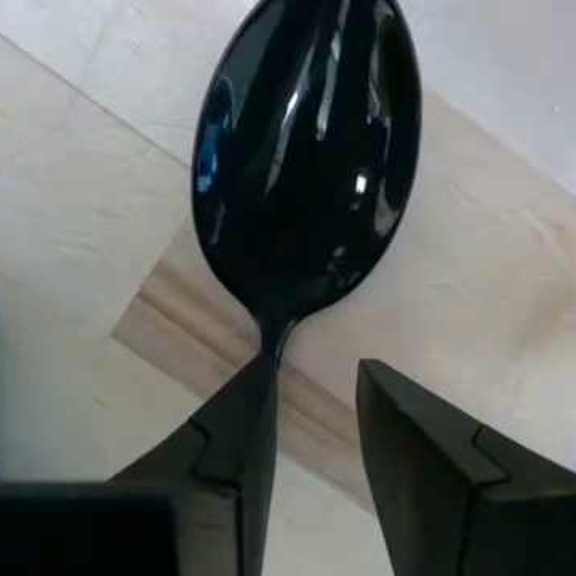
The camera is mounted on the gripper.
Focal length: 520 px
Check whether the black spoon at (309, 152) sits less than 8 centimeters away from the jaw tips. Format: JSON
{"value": true}

